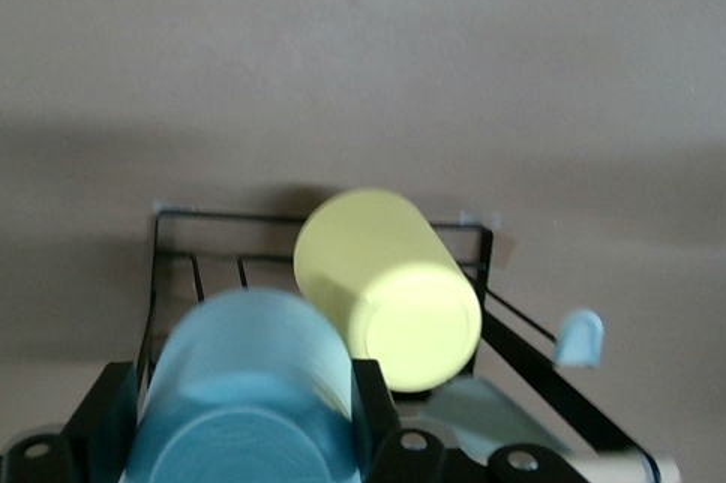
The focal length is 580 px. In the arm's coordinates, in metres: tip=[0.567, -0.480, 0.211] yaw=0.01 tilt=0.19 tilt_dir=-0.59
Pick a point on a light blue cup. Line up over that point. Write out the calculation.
Light blue cup: pixel (243, 407)
Where the gripper would land: (244, 386)
Gap right in the image ≈ -0.004 m
Gap up in the image ≈ 0.019 m, ignoring height (the point only appears below the landing spot because of the viewpoint)
Image right, in the arm's axes = (cos(yaw), sin(yaw)) = (cos(0.01), sin(0.01)) = (1.000, 0.010)
Image up, in the arm's axes = (-sin(yaw), cos(yaw)) = (-0.010, 1.000)
Move = gap right × image right + gap up × image up = -0.004 × (1.000, 0.010) + 0.019 × (-0.010, 1.000) = (-0.004, 0.019) m
New position = tip + move = (0.567, -0.480) + (-0.004, 0.019) = (0.563, -0.461) m
Length of the move = √((-0.004)² + 0.019²) = 0.019 m
Lined up already (within 0.02 m)? 0.019 < 0.02, so yes
